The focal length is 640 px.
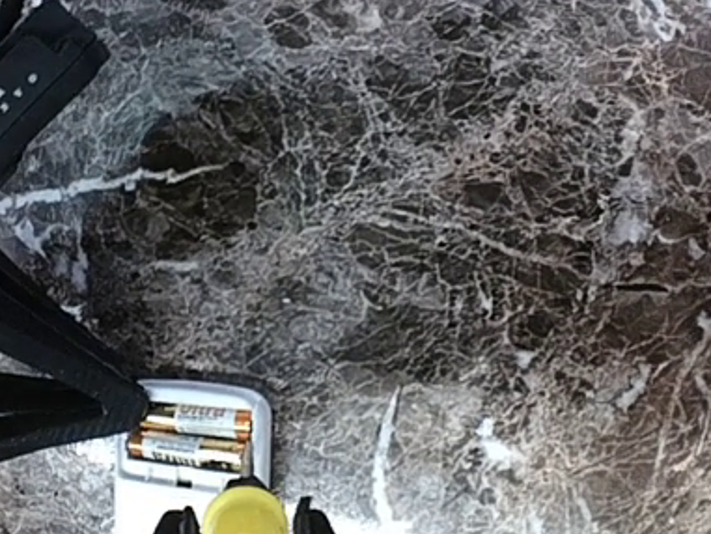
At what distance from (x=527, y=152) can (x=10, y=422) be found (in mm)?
184

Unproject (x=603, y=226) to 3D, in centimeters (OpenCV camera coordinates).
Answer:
(7.9, -1.1, 19.3)

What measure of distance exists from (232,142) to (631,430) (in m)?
0.17

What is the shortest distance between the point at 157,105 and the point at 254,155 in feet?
0.14

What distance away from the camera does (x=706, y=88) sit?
0.614ft

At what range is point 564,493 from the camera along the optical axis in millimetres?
192

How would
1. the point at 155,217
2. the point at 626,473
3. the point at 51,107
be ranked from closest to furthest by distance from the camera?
1. the point at 51,107
2. the point at 626,473
3. the point at 155,217

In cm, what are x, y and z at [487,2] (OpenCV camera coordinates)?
(4.7, -8.7, 20.1)

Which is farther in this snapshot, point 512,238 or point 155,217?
point 155,217

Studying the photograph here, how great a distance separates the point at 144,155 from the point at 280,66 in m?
0.06

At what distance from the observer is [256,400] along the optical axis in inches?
8.06

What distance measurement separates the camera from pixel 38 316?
172 mm

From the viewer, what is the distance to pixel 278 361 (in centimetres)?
21.0

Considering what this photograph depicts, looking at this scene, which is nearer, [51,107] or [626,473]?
[51,107]

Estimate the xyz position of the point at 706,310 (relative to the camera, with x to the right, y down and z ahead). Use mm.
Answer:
(113, 16, 186)

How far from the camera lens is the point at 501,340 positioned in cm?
19.7

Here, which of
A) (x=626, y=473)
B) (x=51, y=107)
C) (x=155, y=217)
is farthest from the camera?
(x=155, y=217)

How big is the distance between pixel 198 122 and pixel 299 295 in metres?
0.07

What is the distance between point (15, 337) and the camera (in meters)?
0.16

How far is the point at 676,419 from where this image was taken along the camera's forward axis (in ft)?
0.61

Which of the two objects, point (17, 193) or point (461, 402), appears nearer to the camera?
point (461, 402)

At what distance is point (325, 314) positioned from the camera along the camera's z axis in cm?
20.8

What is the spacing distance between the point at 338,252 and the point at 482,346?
0.06m
